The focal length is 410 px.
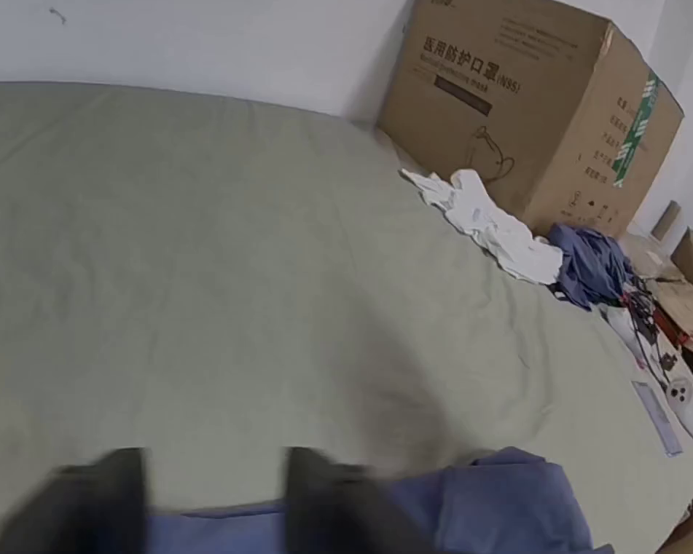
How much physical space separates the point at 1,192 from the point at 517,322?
2.404 ft

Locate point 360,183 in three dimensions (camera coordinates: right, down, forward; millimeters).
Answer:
(30, -174, 776)

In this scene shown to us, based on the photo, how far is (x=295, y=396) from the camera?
343 mm

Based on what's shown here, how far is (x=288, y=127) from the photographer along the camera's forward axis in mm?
913

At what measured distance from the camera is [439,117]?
1.009 meters

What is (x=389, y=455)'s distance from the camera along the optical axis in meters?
0.335

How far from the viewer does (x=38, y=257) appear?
32.9 cm

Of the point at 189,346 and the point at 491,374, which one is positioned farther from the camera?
the point at 491,374

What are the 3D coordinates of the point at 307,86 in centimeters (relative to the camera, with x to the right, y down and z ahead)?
(-8.5, -52.8, 107.4)

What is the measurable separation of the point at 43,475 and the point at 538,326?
65.0 centimetres

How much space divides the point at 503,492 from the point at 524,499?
0.019 meters

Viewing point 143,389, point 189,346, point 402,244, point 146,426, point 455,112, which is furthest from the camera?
point 455,112

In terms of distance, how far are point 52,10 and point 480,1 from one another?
1011 millimetres

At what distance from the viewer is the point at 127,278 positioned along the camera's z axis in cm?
36.1

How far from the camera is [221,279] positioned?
0.419 meters

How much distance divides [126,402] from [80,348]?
2.55 inches

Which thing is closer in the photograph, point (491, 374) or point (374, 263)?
point (491, 374)

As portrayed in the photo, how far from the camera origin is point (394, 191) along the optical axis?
2.658 feet

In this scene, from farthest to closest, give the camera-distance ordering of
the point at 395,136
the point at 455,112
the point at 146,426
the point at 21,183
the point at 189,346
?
1. the point at 395,136
2. the point at 455,112
3. the point at 21,183
4. the point at 189,346
5. the point at 146,426

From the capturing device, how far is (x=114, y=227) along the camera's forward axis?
0.412 metres

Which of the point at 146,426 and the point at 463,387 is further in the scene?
the point at 463,387

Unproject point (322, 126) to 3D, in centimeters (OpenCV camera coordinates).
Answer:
(-4.7, -37.8, 100.5)
